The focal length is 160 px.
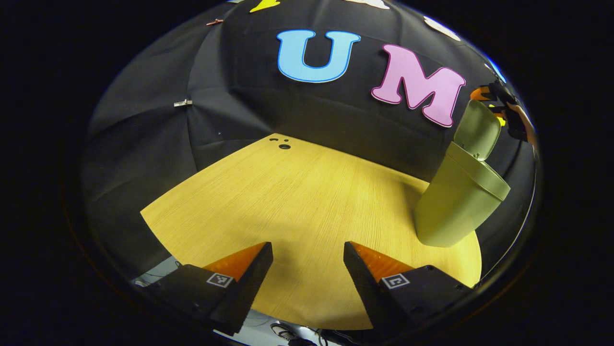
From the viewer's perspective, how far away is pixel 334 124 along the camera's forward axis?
1.979 ft

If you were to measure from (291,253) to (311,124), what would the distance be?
1.890 ft

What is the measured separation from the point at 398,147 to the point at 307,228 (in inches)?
20.75

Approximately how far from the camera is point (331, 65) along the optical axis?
1.372 feet

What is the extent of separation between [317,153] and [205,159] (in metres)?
0.61

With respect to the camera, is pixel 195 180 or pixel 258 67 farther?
pixel 258 67

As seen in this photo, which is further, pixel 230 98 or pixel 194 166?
pixel 194 166

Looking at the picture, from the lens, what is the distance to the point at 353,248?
13.0cm

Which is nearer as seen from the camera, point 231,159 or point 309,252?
point 309,252

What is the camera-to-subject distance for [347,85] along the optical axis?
1.534 ft

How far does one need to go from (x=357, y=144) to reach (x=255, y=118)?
0.51 m

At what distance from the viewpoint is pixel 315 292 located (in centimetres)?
20.5

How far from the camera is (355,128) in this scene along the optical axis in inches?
22.87

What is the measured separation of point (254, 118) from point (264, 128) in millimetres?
75

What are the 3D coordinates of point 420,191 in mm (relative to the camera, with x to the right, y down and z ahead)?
(502, 65, 550)

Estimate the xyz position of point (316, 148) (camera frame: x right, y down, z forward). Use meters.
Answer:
(0.041, -0.160, 0.724)

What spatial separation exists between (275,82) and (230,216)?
0.61m

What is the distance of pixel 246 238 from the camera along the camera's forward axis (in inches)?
11.24

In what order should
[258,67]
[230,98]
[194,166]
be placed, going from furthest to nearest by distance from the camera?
1. [194,166]
2. [230,98]
3. [258,67]

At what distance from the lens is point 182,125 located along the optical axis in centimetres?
51.2

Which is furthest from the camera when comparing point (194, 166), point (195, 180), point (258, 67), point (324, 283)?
point (194, 166)

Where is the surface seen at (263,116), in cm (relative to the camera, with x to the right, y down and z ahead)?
(-21.7, -34.5, 67.6)

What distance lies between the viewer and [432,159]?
0.49m
